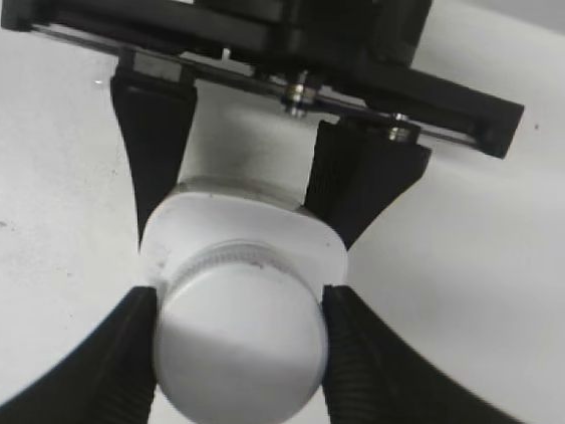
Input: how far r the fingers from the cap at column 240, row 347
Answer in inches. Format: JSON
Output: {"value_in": 0.9}
